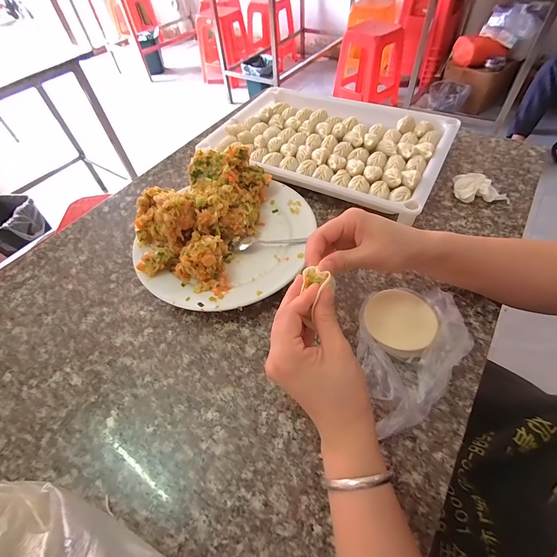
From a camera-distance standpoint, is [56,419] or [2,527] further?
[56,419]

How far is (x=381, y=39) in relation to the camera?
69.84 inches

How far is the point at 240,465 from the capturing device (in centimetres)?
27.7

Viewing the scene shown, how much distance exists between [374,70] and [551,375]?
185.8 centimetres

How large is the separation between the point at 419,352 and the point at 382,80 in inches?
95.89

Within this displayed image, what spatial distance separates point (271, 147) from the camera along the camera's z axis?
1.635 feet

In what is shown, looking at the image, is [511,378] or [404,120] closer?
[511,378]

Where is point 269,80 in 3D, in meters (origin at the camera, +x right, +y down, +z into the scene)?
(-0.056, -1.303, 1.982)

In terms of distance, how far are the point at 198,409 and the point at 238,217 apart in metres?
0.243

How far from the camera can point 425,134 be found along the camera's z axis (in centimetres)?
49.5

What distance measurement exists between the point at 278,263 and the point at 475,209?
0.305 meters

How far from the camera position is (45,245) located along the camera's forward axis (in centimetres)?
46.3

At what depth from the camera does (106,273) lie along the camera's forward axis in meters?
0.423

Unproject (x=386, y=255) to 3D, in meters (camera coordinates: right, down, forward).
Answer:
(0.101, -0.022, 0.280)

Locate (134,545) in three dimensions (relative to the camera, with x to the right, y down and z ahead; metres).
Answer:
(-0.104, 0.192, 0.217)

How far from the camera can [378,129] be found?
1.667 ft

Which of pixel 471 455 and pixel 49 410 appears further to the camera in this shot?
pixel 471 455

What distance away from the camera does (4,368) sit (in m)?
0.349

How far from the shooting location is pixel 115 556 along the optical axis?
20.0 centimetres

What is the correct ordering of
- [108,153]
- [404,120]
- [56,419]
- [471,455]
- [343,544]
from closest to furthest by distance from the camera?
[343,544], [56,419], [471,455], [404,120], [108,153]

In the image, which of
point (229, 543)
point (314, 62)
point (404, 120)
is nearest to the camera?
point (229, 543)

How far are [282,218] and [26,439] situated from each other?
0.386 m

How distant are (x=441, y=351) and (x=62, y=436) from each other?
0.380 meters
